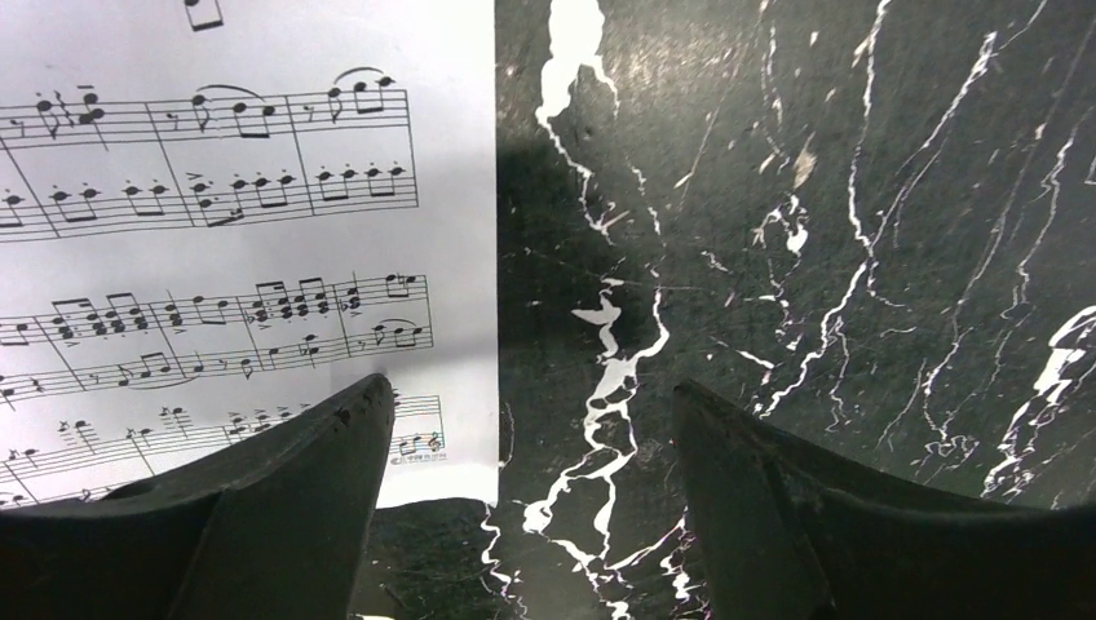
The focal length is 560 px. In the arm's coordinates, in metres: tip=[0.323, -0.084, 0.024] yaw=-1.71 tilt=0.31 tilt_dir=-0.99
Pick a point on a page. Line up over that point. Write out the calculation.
Page: pixel (248, 141)
Where the gripper would land: (522, 360)
Error right in the picture ≈ -0.051 m
Error up in the picture ≈ 0.069 m
Picture right, in the arm's axes = (cos(yaw), sin(yaw)) = (cos(-1.71), sin(-1.71)) = (-0.139, -0.990)
Picture up, in the arm's axes = (-sin(yaw), cos(yaw)) = (0.990, -0.139)
Move = error right · picture right + error up · picture up = -0.051 · (-0.139, -0.990) + 0.069 · (0.990, -0.139) = (0.075, 0.041) m
Target = tip + move = (0.323, -0.084) + (0.075, 0.041) = (0.398, -0.043) m
Distance to move = √(0.075² + 0.041²) = 0.085 m
Lined up to begin with (within 0.02 m)? 0.085 ≥ 0.02, so no
